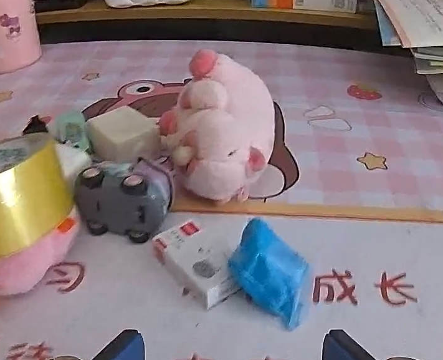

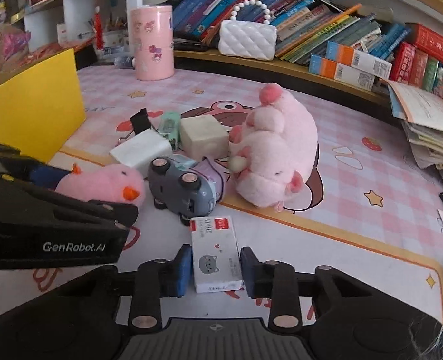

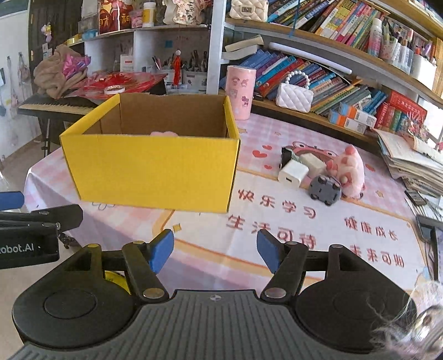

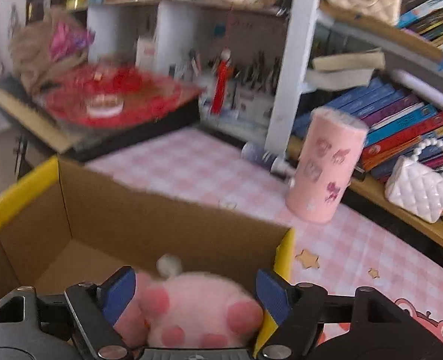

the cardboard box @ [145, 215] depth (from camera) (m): 0.248
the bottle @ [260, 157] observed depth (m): 0.539
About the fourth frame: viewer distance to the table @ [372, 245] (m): 0.409
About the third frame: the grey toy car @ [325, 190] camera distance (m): 0.334
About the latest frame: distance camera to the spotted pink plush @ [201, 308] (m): 0.175
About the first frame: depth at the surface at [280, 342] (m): 0.235
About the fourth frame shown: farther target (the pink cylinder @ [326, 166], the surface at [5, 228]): pink cylinder @ [326, 166]
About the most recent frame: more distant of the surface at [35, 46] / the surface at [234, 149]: surface at [35, 46]
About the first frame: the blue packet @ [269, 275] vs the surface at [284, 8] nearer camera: blue packet @ [269, 275]
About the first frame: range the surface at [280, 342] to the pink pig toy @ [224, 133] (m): 0.136
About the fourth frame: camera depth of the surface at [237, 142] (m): 0.633
